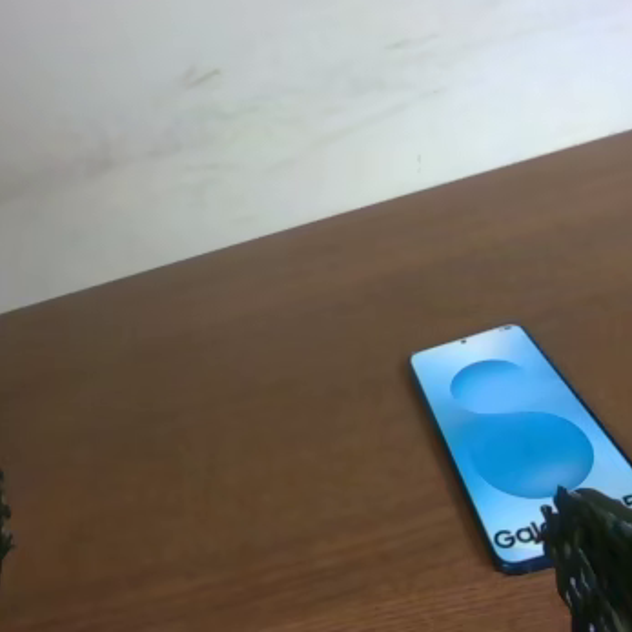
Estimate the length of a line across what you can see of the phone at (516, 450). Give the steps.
Real size ~ 7.4 cm
Opposite edges: (460, 475), (594, 417)
Apparent size = sqrt((594 - 460)**2 + (475 - 417)**2) = 146 px
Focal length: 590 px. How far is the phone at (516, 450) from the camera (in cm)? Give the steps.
Depth = focal length * real size / apparent size = 590 * 7.4 / 146 = 29.9 cm
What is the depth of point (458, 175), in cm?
60.8
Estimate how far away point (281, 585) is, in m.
0.277
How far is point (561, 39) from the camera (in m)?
0.546
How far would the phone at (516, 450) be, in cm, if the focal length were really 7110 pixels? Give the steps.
Depth = focal length * real size / apparent size = 7110 * 7.4 / 146 = 360.4 cm
